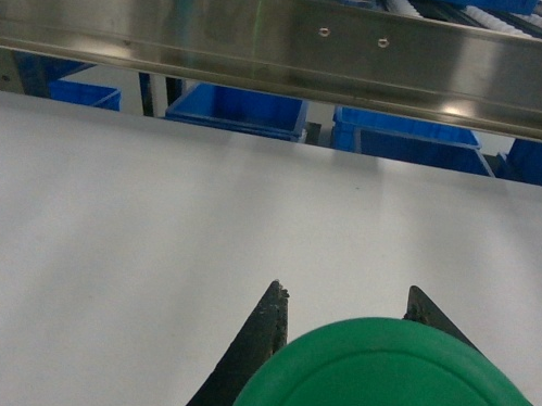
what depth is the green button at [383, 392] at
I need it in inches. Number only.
2.3

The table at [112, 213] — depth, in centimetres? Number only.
43.8

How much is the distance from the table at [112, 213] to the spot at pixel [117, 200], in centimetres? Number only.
1.9

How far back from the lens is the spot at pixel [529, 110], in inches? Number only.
17.1

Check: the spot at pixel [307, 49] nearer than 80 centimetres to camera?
yep

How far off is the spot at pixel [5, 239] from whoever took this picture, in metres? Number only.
0.407

